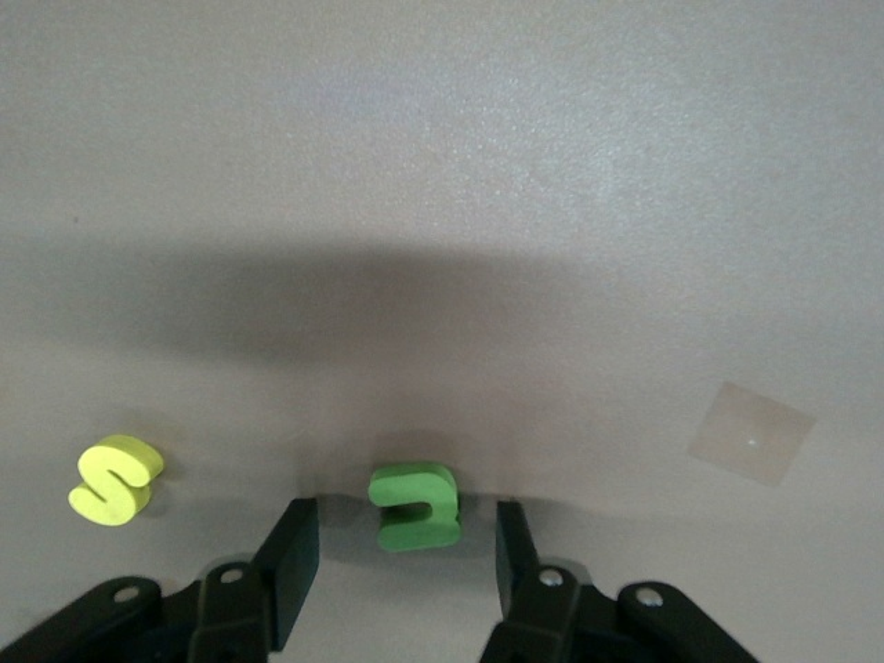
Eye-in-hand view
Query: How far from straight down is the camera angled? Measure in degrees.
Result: 11
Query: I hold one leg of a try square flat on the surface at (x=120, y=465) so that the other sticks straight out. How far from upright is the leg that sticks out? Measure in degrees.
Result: 6
